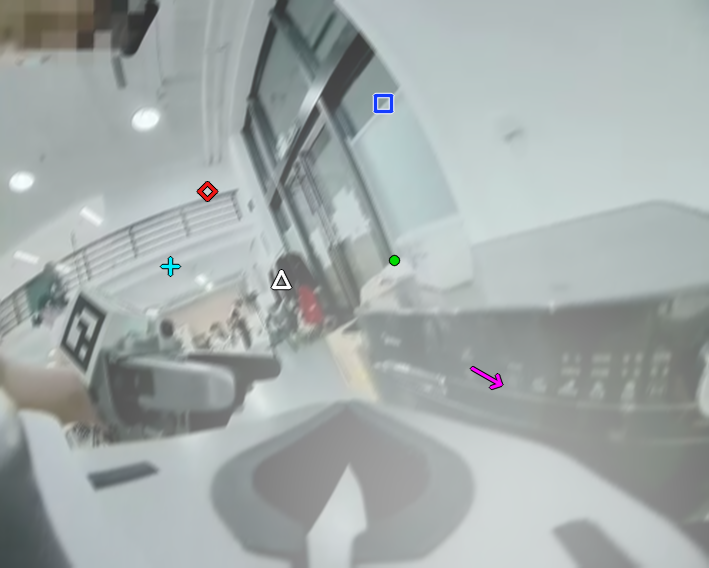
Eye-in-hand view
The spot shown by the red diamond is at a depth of 4.40 metres.
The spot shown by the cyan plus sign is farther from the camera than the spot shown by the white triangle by 0.62 metres.
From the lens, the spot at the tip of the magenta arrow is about 0.20 metres away.
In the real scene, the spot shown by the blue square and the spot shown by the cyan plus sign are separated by 4.97 metres, point to point.
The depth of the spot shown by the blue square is 1.47 metres.
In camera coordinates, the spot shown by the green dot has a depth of 1.97 metres.
